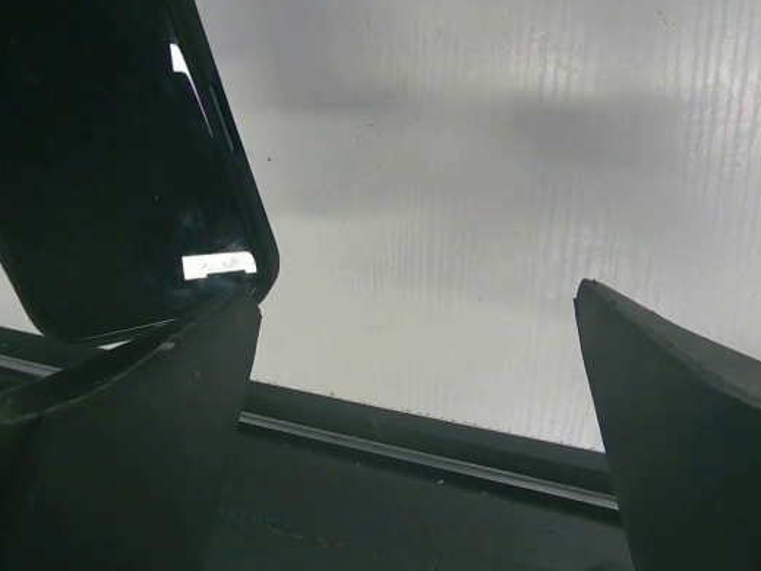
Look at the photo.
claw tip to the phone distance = 89 mm
